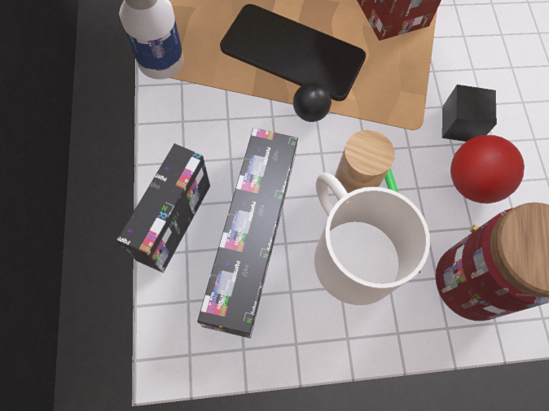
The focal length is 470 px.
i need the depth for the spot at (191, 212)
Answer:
Approx. 450 mm
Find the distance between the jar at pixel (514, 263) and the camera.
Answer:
Approx. 325 mm
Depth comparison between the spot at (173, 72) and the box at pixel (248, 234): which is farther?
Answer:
The spot at (173, 72)
